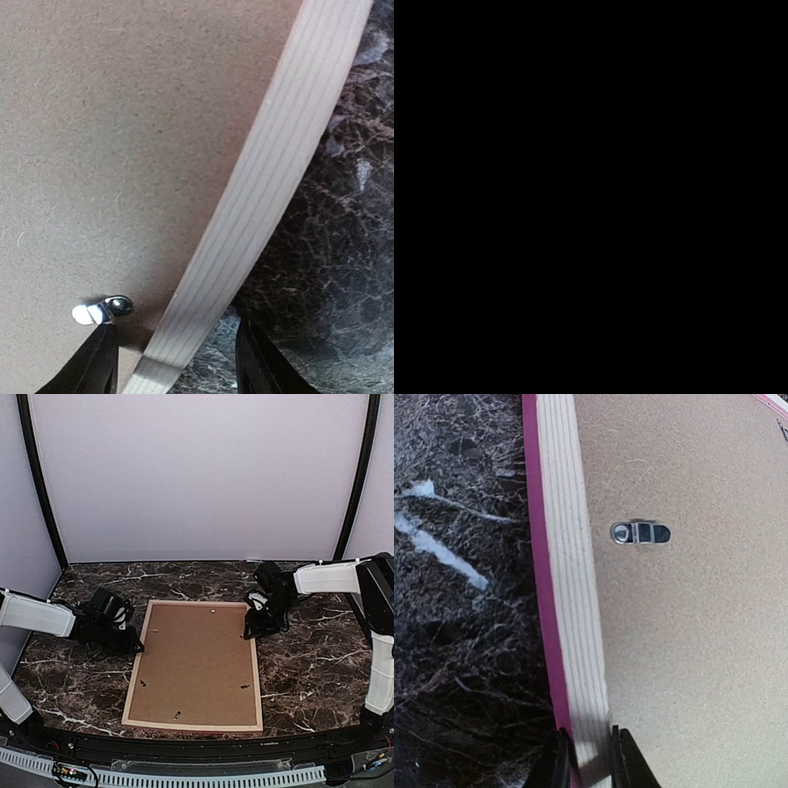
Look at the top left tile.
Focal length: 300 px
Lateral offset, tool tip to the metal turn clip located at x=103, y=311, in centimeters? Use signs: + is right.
-2.7
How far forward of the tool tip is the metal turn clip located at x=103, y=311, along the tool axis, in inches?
0.4
